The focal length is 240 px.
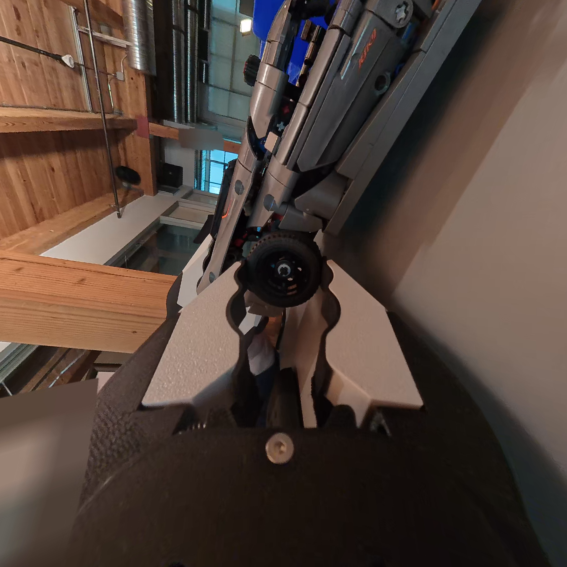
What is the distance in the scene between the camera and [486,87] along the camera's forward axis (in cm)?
9.0

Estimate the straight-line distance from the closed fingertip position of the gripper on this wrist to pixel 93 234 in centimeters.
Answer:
414.6

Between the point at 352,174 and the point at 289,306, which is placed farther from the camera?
the point at 289,306

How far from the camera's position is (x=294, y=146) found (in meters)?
0.109

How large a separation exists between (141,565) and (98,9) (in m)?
5.241

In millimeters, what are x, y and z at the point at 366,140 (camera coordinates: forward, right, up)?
(108, 38, 65)

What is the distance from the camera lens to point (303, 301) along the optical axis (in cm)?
14.0

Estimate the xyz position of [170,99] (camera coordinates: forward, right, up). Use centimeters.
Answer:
(475.1, -225.6, 368.3)

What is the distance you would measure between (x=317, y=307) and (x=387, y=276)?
116 mm

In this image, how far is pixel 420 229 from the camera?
113 mm

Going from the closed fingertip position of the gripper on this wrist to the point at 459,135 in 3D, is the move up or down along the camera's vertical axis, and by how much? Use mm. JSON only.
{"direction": "up", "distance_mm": 46}

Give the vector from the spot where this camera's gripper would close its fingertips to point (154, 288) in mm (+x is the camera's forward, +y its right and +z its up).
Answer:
(505, -357, -28)

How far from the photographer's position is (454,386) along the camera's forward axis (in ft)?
0.216

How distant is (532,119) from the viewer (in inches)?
2.85

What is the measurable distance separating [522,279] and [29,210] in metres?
4.316

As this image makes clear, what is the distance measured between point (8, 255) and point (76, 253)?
2851 mm

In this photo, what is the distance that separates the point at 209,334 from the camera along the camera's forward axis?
0.267 feet

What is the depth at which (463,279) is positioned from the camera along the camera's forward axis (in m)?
0.087

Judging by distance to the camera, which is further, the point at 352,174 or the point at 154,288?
the point at 154,288

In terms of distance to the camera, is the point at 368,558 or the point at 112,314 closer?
the point at 368,558

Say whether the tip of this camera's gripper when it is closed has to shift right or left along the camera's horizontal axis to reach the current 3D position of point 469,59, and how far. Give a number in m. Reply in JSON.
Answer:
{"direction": "right", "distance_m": 0.077}

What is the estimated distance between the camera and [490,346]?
75mm

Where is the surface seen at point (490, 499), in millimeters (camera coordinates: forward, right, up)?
(46, 40, -42)

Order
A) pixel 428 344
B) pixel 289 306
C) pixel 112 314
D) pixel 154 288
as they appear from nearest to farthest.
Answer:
pixel 428 344
pixel 289 306
pixel 112 314
pixel 154 288

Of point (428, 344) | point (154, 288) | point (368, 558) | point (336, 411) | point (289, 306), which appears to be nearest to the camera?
point (368, 558)

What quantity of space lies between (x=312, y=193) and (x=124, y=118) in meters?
5.257
